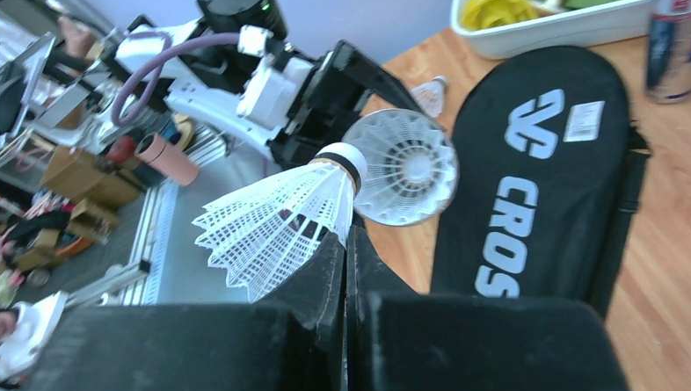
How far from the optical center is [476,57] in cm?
65.8

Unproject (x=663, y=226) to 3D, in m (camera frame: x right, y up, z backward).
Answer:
(0.335, -0.032, -0.392)

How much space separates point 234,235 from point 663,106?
1.790 ft

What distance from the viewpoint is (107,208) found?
9.555 ft

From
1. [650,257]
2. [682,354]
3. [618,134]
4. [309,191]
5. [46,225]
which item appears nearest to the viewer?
[309,191]

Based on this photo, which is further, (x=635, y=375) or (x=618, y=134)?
(x=618, y=134)

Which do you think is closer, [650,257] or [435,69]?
[650,257]

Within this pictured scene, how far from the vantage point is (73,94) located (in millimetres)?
747

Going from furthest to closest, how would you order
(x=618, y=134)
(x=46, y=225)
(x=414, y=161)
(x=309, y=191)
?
(x=46, y=225) > (x=618, y=134) > (x=414, y=161) > (x=309, y=191)

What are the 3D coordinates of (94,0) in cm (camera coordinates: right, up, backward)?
(-44.9, 34.9, -66.5)

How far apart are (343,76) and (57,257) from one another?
136.29 inches

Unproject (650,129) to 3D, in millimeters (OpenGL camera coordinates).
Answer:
(368, 80, -448)

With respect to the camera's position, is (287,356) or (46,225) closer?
(287,356)

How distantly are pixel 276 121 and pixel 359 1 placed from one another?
569mm

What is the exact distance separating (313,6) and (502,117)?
432mm

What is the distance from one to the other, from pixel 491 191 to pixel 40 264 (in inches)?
140.45

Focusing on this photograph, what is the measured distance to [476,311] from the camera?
0.111 feet

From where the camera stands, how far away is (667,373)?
0.334 meters

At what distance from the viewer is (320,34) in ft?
2.572

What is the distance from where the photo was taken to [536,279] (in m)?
0.420

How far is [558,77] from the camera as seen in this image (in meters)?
0.531

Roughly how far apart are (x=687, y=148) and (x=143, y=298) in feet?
2.996

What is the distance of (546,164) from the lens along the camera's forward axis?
483 millimetres
